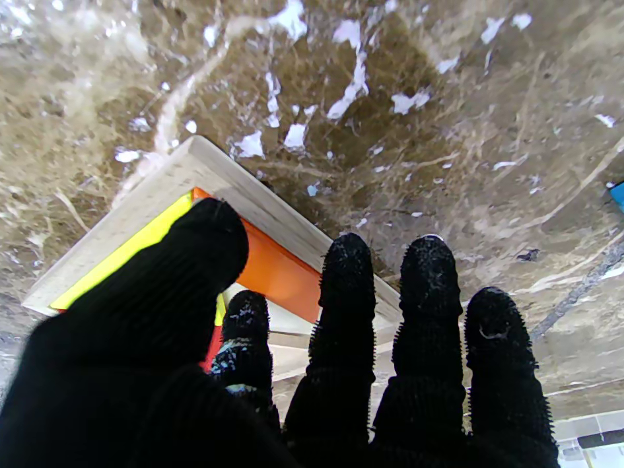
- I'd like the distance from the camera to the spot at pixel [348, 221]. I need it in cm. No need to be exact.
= 15
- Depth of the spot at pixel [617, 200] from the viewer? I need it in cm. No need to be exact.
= 13
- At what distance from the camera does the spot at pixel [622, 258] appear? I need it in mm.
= 165
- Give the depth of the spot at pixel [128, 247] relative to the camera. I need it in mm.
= 149
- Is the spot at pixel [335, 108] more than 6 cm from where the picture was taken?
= yes
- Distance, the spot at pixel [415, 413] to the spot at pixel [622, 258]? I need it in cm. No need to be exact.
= 13
